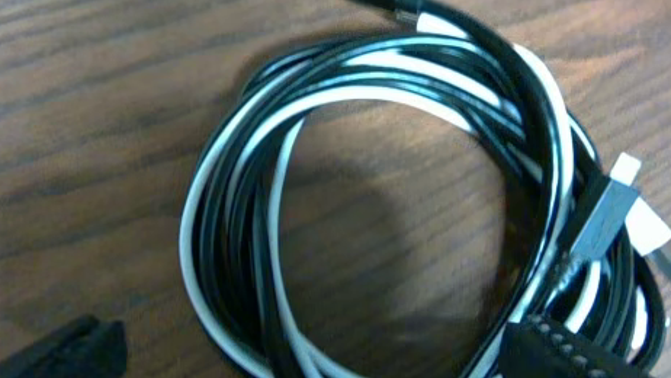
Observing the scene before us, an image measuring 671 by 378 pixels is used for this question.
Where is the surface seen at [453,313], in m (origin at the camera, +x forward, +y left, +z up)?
(0.135, -0.033, -0.035)

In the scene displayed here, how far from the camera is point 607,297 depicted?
0.388 feet

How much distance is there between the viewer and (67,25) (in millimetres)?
132

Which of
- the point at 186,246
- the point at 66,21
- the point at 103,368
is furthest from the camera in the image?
the point at 66,21

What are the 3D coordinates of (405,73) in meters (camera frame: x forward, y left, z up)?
(0.134, -0.020, 0.033)

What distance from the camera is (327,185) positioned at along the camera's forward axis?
0.136 m

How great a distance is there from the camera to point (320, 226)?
133 millimetres

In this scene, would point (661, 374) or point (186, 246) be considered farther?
point (661, 374)

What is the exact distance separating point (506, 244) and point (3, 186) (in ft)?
0.461

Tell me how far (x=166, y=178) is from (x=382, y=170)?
0.202 feet

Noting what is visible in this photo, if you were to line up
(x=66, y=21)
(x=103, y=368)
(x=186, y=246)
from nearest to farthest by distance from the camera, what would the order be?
1. (x=103, y=368)
2. (x=186, y=246)
3. (x=66, y=21)

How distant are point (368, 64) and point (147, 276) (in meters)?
0.082

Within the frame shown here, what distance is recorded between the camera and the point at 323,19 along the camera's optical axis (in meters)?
0.148

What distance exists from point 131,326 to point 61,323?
17 mm

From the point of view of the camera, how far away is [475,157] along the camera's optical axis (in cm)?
14.7

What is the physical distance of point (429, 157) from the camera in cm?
14.4

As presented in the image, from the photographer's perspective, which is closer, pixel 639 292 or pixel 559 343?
pixel 559 343

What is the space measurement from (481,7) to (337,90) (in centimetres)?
6.6

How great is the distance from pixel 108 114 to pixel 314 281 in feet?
0.243

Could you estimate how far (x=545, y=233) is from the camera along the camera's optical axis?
12.5 cm

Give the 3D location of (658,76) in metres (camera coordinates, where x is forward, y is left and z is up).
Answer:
(0.167, -0.112, 0.039)

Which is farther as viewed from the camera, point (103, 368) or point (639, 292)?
point (639, 292)

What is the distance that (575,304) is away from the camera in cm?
11.8
